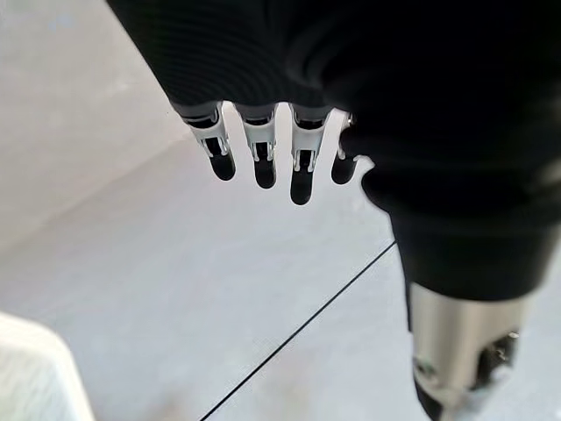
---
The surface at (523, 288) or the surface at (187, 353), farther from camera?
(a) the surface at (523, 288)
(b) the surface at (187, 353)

b

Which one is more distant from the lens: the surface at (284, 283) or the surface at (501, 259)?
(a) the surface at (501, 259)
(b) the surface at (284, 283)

b

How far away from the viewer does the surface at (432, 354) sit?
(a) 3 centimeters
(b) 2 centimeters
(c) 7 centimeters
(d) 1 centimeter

c

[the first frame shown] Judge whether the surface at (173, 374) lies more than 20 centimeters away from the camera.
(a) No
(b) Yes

b

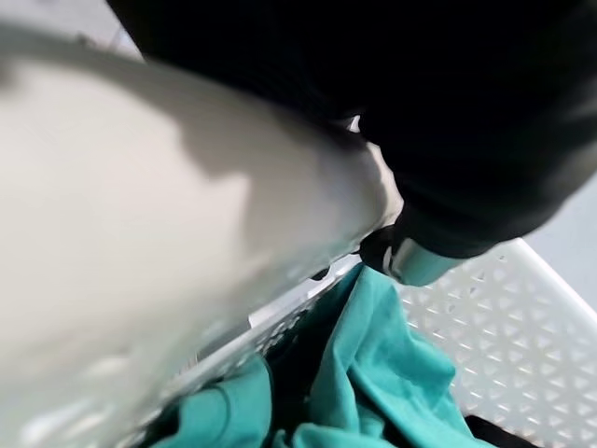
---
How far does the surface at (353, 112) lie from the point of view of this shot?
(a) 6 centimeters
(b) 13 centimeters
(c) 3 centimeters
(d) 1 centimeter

a

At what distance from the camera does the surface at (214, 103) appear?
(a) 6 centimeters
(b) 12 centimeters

a

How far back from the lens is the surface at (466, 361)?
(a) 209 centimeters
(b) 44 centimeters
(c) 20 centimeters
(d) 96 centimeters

c

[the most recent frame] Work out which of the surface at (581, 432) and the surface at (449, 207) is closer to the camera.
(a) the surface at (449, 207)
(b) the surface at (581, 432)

a

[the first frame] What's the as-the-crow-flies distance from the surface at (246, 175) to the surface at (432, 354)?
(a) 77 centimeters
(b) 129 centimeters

a

